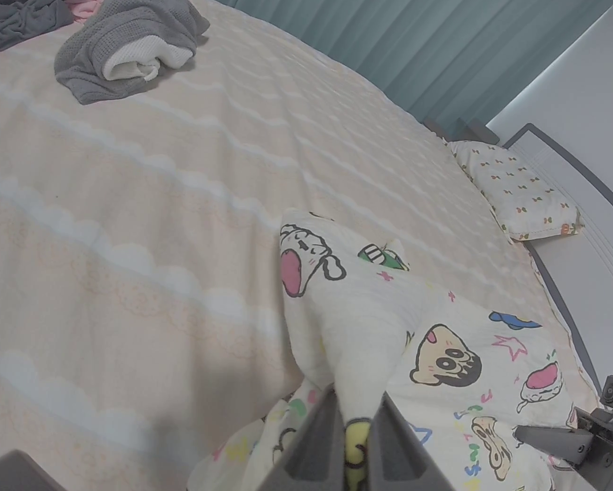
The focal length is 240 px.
From the camera's viewpoint, is the point at [531, 143] closer in than the point at [158, 362]? (yes/no) Answer: No
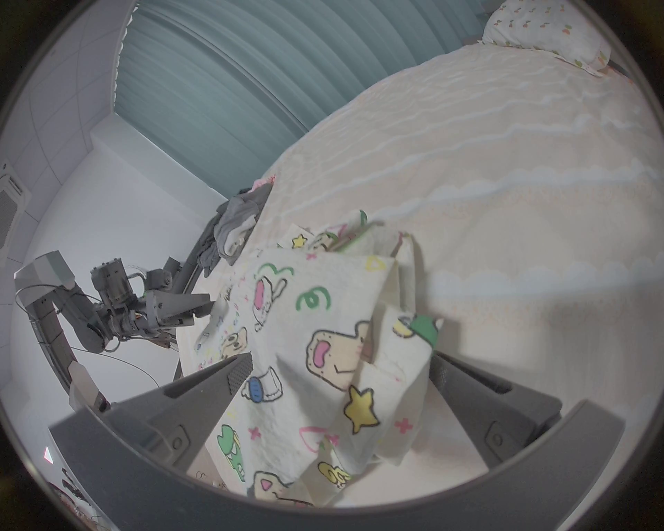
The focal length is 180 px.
From the camera's viewpoint, is the point at [257, 130] closer in than the point at [321, 347]? (yes/no) Answer: No
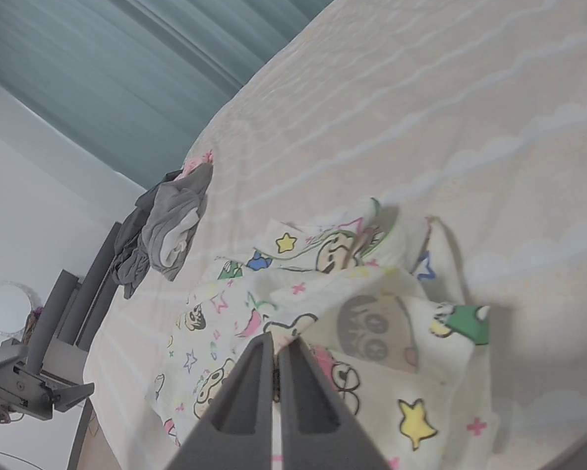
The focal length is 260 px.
From the camera's viewpoint, is the point at [174, 245] closer in than the point at [290, 373]? (yes/no) Answer: No
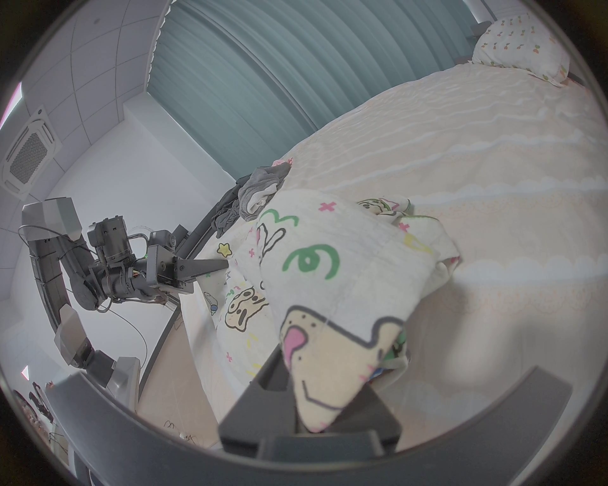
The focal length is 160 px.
From the camera's viewpoint, is the point at [279, 129] closer in than the point at [351, 105]? (yes/no) Answer: No
